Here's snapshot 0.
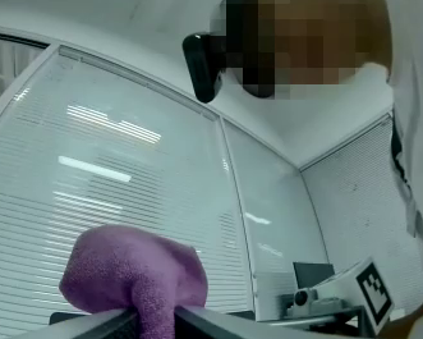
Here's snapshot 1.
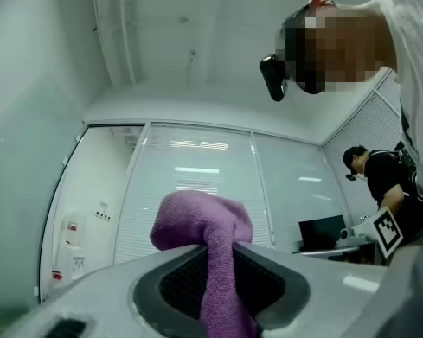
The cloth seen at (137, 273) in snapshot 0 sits 86mm from the camera.
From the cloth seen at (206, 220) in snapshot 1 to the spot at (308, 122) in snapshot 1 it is 2767mm.
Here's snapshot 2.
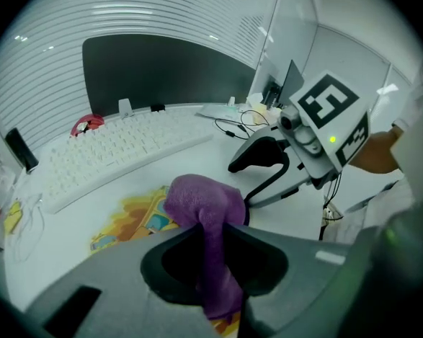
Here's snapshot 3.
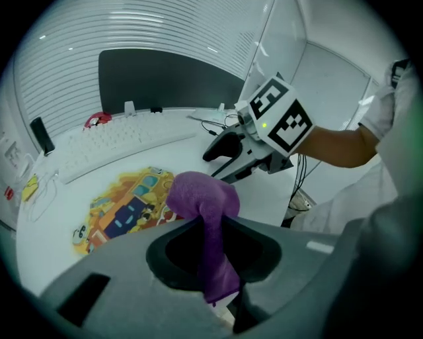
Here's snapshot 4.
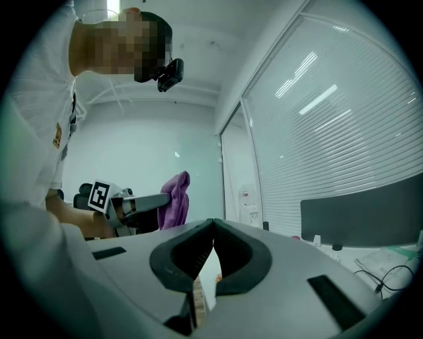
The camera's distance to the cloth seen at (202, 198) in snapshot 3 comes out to 104mm.
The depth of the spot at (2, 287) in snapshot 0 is 245mm.
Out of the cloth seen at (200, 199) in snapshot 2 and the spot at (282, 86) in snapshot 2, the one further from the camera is the spot at (282, 86) in snapshot 2.
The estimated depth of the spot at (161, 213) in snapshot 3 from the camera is 131mm.
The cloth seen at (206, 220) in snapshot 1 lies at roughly 106mm from the camera.
